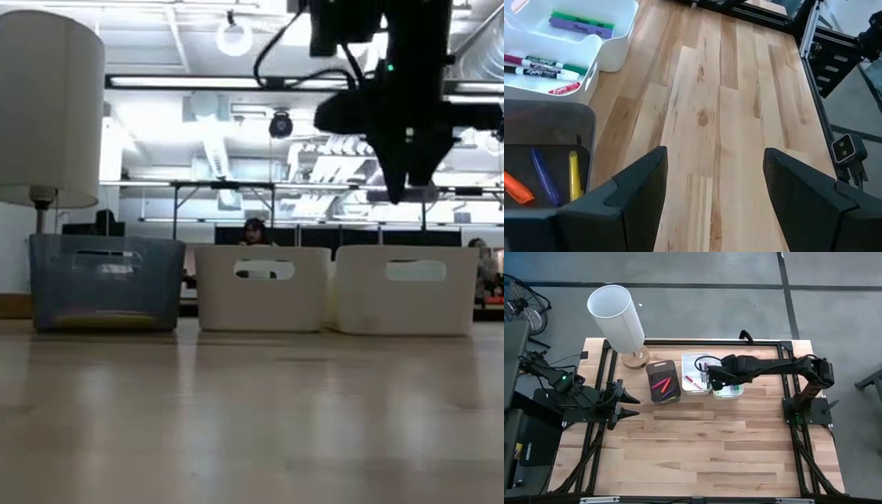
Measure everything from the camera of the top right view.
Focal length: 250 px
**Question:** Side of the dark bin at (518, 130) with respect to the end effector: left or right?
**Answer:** Left

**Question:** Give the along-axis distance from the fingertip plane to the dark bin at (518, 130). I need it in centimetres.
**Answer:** 19.5 centimetres

